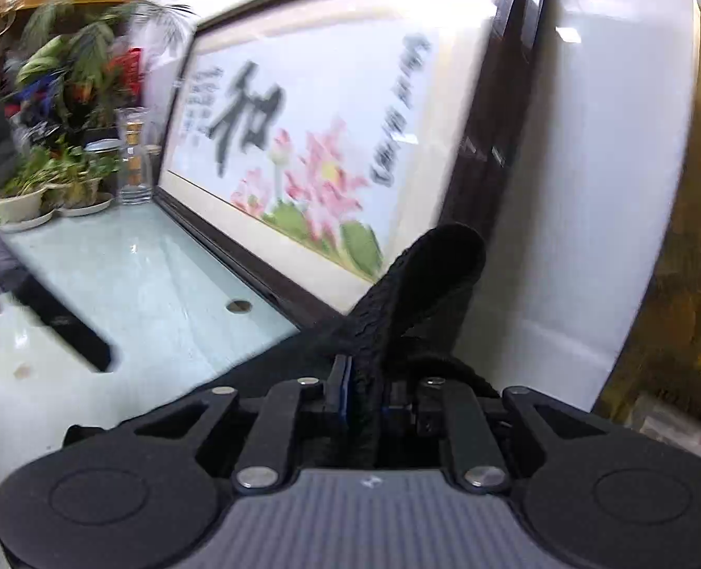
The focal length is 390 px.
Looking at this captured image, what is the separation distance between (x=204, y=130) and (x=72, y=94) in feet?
2.516

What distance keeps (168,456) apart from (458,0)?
406 mm

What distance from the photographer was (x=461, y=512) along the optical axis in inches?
1.88

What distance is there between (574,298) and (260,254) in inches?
15.77

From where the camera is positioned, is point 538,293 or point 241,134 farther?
point 241,134

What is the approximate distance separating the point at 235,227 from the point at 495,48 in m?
0.451

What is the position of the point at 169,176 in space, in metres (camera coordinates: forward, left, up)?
(0.814, 0.426, 0.250)

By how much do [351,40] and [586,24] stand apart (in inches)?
10.69

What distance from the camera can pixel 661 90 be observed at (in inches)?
7.82

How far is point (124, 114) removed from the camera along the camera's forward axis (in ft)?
2.813

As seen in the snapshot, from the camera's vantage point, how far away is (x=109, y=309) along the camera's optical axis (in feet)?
1.527

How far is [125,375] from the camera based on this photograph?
36.0 centimetres

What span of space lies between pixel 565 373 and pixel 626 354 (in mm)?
99

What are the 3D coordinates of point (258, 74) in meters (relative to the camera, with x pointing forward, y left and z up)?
(0.545, 0.152, 0.335)

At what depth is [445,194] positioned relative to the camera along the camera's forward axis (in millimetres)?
316

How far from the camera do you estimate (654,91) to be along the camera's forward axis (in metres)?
0.203

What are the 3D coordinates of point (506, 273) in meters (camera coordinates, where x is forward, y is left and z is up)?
(0.351, -0.148, 0.011)

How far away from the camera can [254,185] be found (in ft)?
1.788

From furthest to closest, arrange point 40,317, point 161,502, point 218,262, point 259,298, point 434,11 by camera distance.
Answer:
1. point 218,262
2. point 259,298
3. point 434,11
4. point 40,317
5. point 161,502

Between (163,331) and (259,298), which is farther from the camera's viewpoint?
(259,298)

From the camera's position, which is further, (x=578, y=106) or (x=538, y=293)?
(x=538, y=293)

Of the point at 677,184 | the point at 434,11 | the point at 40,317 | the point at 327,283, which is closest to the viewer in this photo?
the point at 40,317

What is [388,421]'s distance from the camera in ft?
0.322
